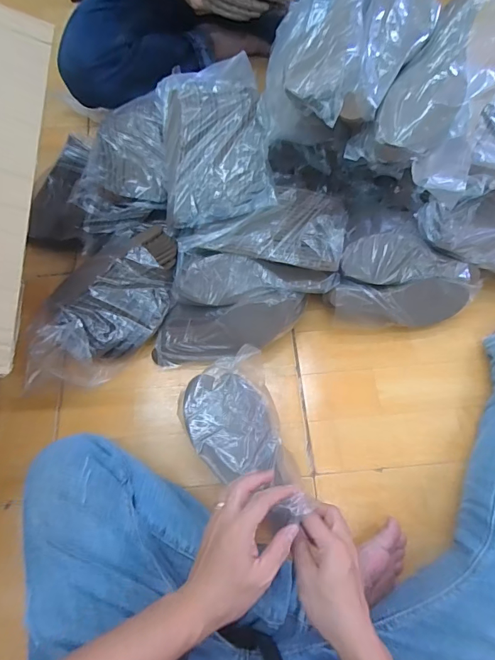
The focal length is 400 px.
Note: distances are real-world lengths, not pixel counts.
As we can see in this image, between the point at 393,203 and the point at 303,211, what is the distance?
23.6cm

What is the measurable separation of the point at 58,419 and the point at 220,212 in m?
0.425

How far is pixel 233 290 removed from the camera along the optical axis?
64.1 centimetres

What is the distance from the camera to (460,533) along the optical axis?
0.504 metres

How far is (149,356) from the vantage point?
0.682 meters

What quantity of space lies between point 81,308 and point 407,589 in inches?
23.59

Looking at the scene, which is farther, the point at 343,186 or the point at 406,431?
the point at 343,186

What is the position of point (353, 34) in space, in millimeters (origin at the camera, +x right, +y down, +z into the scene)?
(127, -353, 477)

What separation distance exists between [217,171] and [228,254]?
130mm

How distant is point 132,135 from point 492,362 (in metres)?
0.723

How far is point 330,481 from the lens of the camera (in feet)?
2.004

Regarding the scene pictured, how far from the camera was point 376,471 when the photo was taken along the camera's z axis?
24.30 inches

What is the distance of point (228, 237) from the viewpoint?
2.043 feet

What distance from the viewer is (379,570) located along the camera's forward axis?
520mm

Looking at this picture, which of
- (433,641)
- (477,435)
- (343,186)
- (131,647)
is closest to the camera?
(131,647)

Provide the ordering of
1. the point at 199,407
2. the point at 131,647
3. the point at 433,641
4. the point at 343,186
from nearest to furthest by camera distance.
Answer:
the point at 131,647 → the point at 433,641 → the point at 199,407 → the point at 343,186

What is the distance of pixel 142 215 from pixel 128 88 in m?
0.325

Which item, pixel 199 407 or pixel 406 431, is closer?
pixel 199 407

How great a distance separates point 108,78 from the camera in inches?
30.96

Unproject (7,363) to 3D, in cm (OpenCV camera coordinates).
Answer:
(-24.4, 3.4, 40.6)

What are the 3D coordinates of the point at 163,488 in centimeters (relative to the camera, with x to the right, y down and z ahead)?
(-11.1, 20.8, 52.6)

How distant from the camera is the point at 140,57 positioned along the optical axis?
0.813 m
